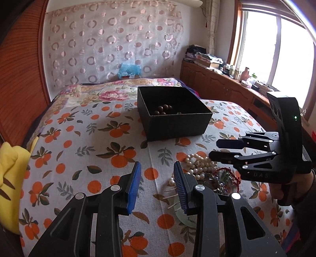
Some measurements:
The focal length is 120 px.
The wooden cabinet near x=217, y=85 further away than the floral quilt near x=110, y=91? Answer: yes
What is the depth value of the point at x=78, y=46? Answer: 118.6 centimetres
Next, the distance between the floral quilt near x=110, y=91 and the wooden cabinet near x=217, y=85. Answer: 134.2 centimetres
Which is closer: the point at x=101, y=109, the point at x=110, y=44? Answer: the point at x=101, y=109
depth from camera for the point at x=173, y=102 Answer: 31.4 centimetres
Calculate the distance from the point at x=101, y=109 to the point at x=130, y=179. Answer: 25.6 centimetres
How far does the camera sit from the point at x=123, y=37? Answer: 139.7 centimetres
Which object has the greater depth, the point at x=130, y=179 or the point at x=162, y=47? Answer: the point at x=162, y=47
